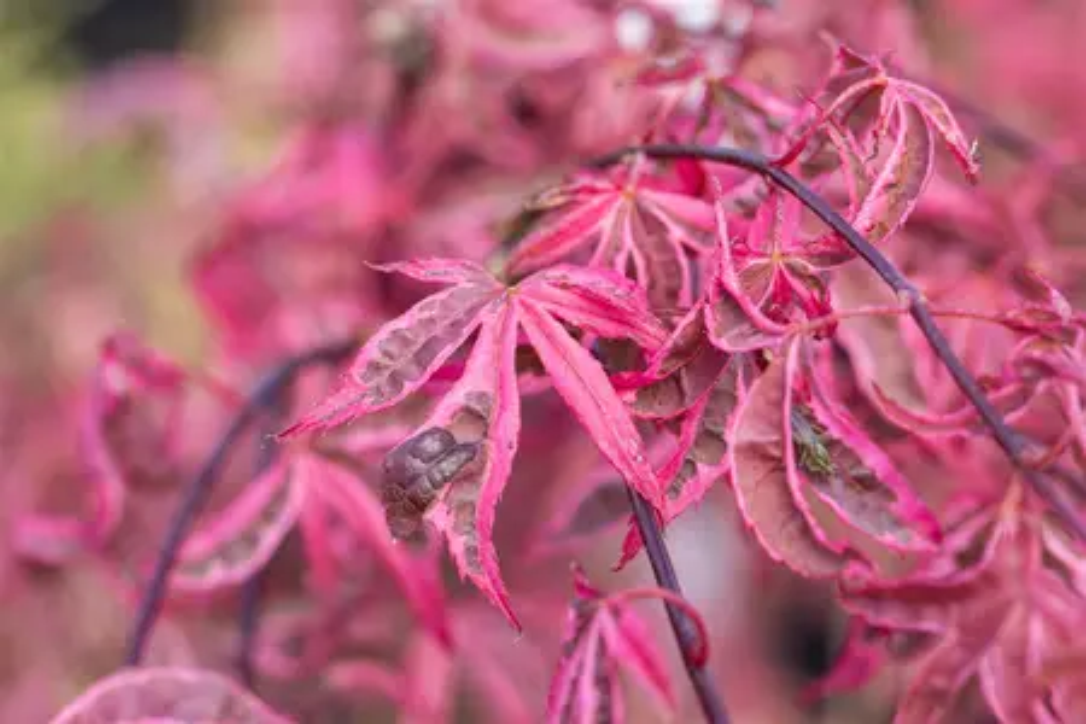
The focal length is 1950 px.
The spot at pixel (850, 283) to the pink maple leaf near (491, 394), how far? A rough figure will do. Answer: Roughly 104 mm.
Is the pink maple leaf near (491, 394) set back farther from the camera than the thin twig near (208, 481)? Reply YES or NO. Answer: NO.
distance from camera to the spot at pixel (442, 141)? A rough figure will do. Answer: It's 482 mm away.
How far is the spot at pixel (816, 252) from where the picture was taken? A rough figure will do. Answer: 300 mm or so.
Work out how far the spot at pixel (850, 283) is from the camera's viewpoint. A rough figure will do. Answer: Around 374 mm.
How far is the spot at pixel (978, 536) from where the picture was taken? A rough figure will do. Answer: Maybe 330 mm.
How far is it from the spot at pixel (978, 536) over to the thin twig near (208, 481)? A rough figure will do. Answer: It's about 141 mm.
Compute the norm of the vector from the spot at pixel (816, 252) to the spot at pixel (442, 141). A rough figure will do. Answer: It's about 197 mm.
